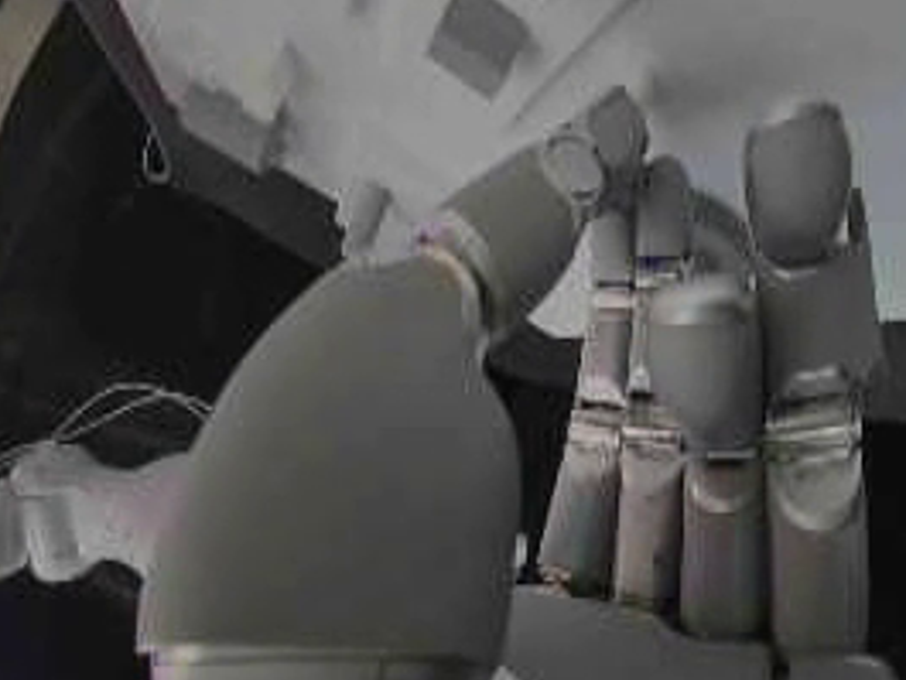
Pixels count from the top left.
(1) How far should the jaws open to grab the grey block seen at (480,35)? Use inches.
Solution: 0.8 inches.
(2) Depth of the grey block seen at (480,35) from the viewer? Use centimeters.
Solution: 11.0 centimeters.
